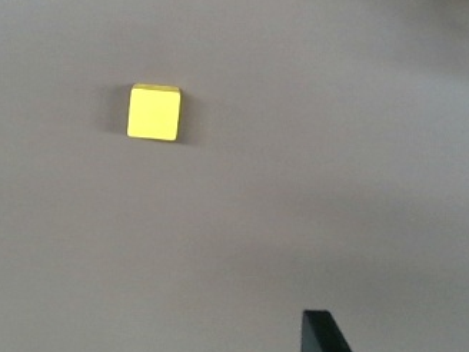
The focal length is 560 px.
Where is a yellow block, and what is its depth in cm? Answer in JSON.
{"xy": [153, 102], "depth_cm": 55.4}
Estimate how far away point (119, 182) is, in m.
0.620
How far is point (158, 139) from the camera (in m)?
0.612
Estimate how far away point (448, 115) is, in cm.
60.3
